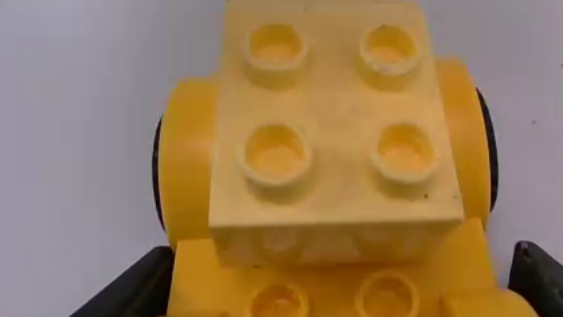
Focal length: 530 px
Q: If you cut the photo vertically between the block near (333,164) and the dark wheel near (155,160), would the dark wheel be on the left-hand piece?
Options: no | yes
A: yes
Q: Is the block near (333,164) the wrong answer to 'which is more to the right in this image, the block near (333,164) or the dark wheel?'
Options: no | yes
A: no
